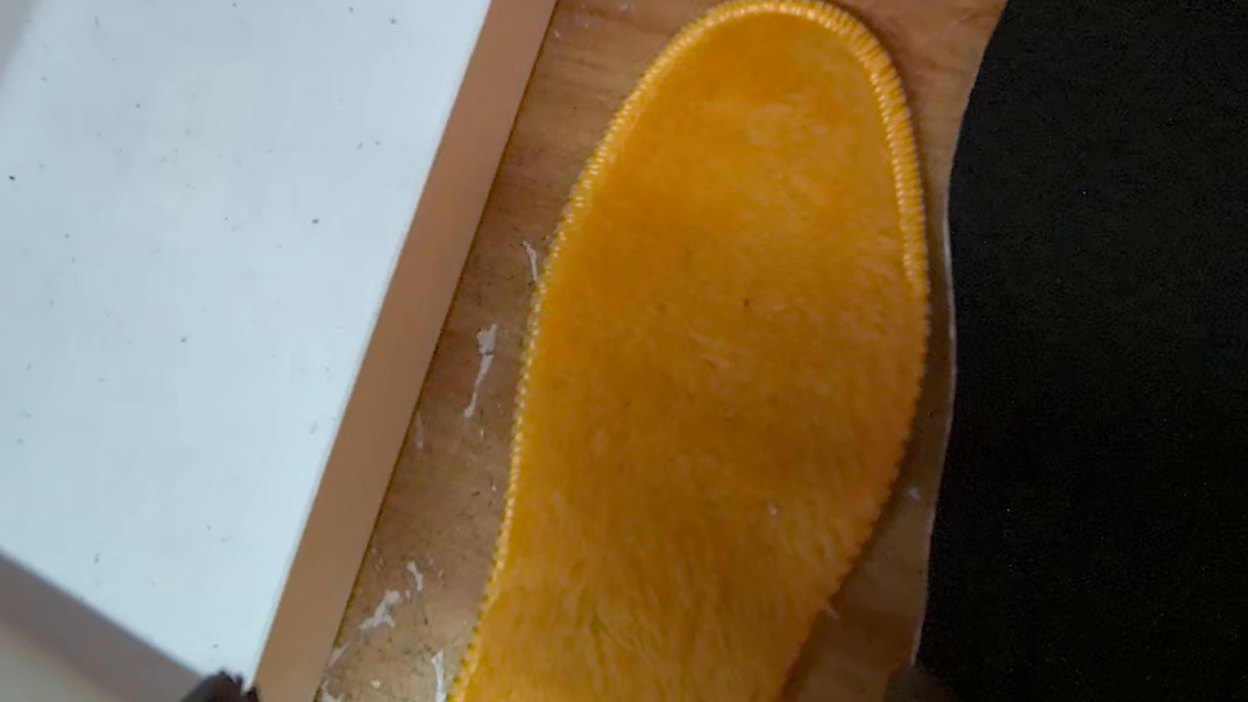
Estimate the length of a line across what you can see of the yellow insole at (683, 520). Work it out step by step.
Physical span ≈ 7.0 cm
Edge pixels: (511, 471), (848, 568)
Span in pixels = √((848 − 511)² + (568 − 471)²) = 351 px
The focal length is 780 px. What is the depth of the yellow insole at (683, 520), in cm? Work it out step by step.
Distance from the camera = focal length × physical span ÷ span in pixels = 780 × 7.0 ÷ 351 = 15.6 cm
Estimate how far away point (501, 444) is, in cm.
17.7
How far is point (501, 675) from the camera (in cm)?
16.2
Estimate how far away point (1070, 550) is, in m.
0.14
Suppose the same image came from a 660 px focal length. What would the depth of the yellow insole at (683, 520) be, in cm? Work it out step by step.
Distance from the camera = focal length × physical span ÷ span in pixels = 660 × 7.0 ÷ 351 = 13.2 cm
